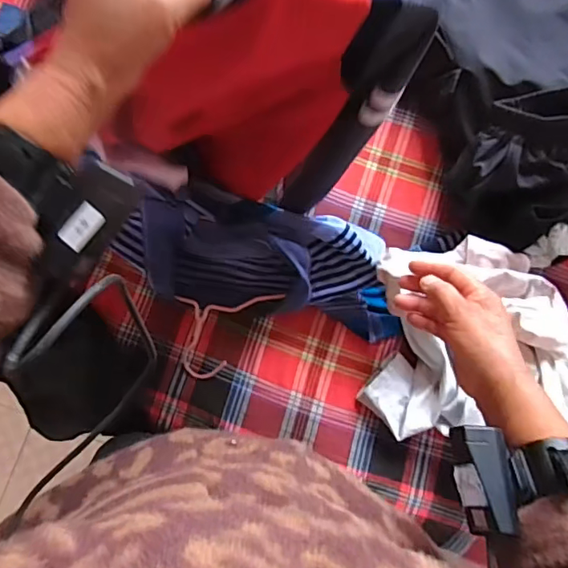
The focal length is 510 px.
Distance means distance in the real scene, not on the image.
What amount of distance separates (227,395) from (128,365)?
13.4cm

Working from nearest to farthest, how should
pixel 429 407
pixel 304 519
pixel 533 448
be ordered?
pixel 304 519 → pixel 533 448 → pixel 429 407

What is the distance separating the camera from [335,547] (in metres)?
0.257

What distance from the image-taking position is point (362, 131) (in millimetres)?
476

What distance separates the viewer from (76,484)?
40.5 centimetres

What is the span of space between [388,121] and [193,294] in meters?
0.375

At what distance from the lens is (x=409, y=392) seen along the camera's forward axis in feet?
2.284

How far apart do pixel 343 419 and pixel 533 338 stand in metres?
0.251

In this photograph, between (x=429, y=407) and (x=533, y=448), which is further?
(x=429, y=407)

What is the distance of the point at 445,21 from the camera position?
0.681m

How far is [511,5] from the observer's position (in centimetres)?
70.0

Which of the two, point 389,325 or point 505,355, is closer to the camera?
point 505,355

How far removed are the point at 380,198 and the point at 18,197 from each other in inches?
22.03

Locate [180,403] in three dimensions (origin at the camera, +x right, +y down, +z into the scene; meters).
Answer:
(-0.139, 0.151, 0.672)

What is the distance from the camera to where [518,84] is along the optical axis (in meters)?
0.655

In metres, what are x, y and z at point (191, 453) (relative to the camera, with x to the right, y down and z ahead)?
(-0.075, 0.131, 0.412)

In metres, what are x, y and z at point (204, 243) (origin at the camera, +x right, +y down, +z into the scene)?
(-0.107, -0.057, 0.663)

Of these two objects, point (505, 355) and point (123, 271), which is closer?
point (505, 355)

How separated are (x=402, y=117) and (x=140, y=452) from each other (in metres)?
0.575

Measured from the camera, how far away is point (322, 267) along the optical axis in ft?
2.136

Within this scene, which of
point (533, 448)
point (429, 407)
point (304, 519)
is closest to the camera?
point (304, 519)

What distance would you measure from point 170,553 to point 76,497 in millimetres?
231

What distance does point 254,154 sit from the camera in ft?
1.810
